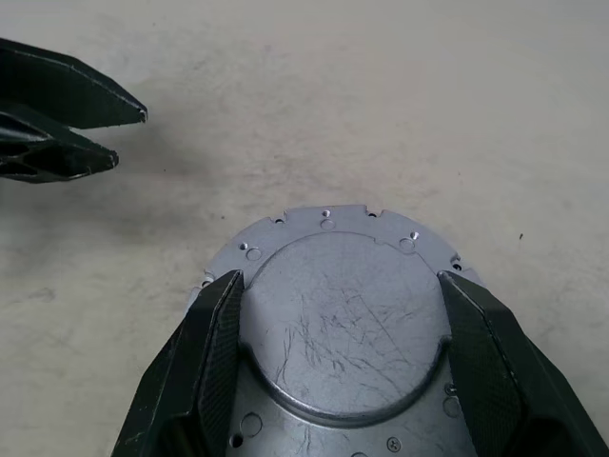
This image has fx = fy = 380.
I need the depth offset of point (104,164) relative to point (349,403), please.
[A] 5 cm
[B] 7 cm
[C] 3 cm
[C]
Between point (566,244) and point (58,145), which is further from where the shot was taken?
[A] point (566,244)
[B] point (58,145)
[A]
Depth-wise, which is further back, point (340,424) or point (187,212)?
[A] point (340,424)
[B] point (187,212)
[B]
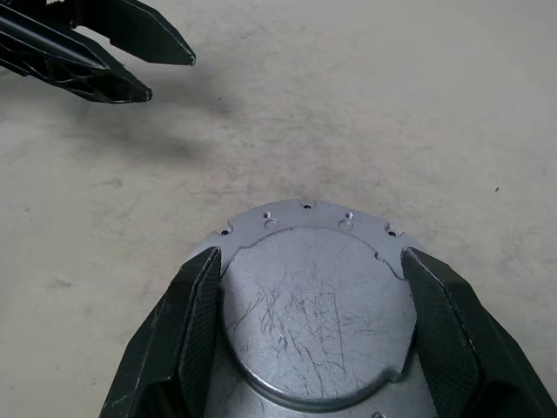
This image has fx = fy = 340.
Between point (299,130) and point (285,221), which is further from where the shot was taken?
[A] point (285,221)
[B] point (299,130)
[B]
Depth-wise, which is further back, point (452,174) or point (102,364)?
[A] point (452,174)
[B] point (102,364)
[A]
